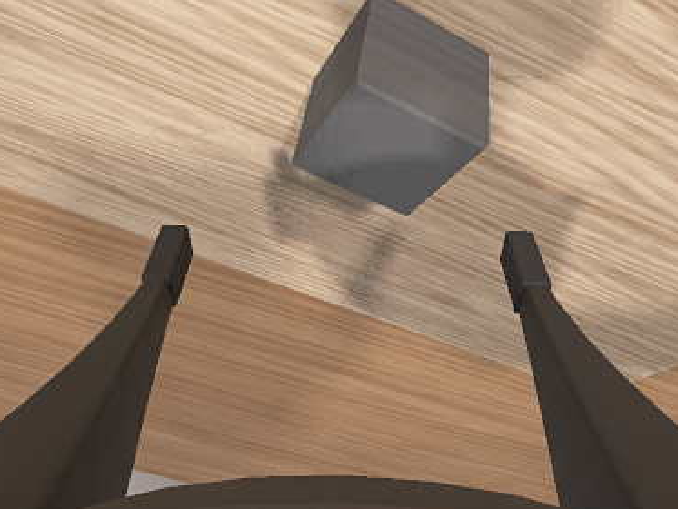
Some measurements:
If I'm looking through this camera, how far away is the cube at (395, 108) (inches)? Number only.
4.8

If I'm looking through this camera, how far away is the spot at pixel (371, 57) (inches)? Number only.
4.9

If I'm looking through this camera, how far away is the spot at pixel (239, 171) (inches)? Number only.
7.9

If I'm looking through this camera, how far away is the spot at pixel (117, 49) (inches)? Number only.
6.4

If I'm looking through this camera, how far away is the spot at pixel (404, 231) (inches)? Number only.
8.5

